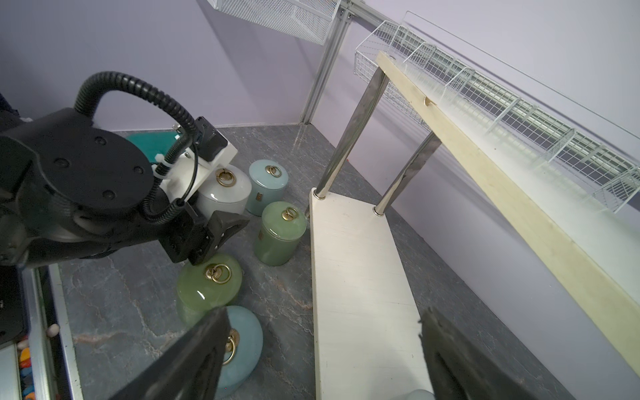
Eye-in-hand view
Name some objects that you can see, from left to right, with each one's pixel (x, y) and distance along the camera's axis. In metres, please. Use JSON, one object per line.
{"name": "blue ceramic jar", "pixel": [242, 356], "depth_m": 0.243}
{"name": "blue ceramic jar", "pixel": [269, 179], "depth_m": 0.435}
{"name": "green ceramic jar", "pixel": [283, 226], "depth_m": 0.377}
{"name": "white wooden shelf", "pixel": [367, 328], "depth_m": 0.348}

